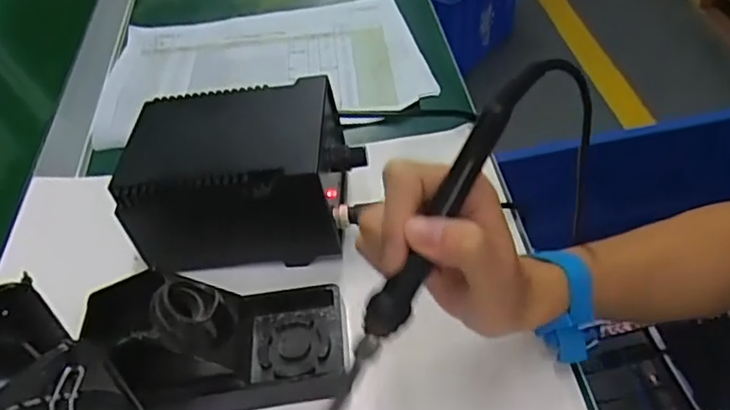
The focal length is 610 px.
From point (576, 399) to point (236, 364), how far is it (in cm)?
20.4

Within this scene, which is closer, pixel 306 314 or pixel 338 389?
pixel 338 389

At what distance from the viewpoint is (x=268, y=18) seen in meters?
0.707

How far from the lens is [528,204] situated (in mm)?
846

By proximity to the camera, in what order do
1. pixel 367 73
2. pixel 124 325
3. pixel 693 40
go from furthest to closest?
1. pixel 693 40
2. pixel 367 73
3. pixel 124 325

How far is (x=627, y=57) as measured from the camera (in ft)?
4.788

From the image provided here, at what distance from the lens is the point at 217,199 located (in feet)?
1.355

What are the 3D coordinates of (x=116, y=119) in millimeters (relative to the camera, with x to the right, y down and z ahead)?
(-219, -75, 571)

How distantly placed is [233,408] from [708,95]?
1.470m

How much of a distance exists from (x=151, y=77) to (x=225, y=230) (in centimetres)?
28.1

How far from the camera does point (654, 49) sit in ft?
4.724

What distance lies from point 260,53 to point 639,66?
1132mm

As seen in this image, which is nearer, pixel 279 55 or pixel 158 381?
pixel 158 381

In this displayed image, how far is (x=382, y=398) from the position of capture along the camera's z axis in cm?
36.4

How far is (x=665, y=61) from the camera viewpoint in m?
1.430

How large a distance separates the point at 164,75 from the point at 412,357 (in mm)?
424

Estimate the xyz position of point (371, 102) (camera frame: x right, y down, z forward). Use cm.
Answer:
(0.8, -9.7, 58.5)

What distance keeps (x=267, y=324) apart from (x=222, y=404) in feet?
0.203

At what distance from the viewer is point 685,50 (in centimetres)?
140.8

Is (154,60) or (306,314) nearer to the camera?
(306,314)

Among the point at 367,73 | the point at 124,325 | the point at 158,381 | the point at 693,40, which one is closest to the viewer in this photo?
the point at 158,381

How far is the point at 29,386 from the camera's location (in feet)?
0.796

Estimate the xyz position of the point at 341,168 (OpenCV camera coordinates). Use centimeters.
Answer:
(-1.6, -2.6, 45.5)
